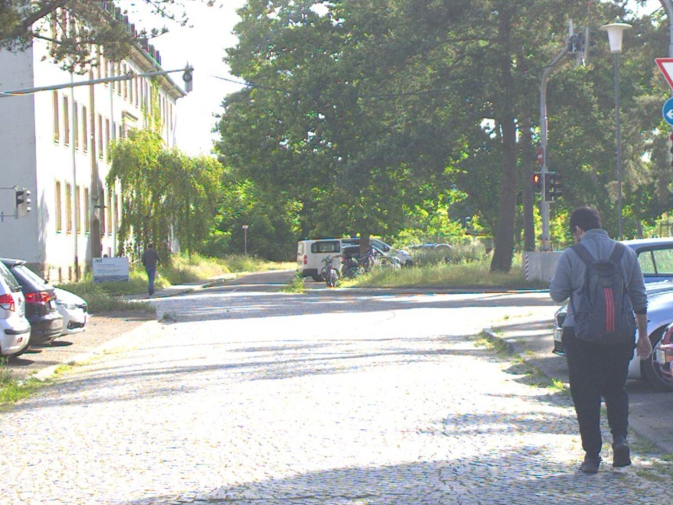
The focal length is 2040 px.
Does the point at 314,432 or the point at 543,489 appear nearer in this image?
the point at 543,489

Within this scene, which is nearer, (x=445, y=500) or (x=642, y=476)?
(x=445, y=500)

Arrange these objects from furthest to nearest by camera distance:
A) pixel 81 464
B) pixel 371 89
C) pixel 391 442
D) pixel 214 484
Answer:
pixel 371 89
pixel 391 442
pixel 81 464
pixel 214 484

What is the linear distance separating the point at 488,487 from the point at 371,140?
221 ft

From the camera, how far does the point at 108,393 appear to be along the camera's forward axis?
21.6 m

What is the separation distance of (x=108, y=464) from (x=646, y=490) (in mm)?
3818

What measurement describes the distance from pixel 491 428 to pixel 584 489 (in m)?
4.15

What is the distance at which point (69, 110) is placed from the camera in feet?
254

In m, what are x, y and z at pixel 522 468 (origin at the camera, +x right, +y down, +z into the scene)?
(1.24, 1.43, 13.61)

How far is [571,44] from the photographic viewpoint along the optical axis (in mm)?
62755

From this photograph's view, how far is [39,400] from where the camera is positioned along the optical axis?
21.5m

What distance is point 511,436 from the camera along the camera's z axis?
1590cm

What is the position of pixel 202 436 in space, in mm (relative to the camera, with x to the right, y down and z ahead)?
(-1033, 1408, 15731)

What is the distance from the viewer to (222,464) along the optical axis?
1386 centimetres

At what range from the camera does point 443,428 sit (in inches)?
640

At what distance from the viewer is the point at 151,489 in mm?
12583

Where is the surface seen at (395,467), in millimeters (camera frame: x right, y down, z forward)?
(390, 1421, 13592)

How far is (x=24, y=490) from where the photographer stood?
1284 cm

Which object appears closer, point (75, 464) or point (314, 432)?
point (75, 464)

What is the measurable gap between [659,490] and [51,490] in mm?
3814

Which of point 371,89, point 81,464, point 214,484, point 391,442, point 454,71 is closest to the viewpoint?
point 214,484

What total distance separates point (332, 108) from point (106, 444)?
64.9m

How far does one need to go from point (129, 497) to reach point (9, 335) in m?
12.7
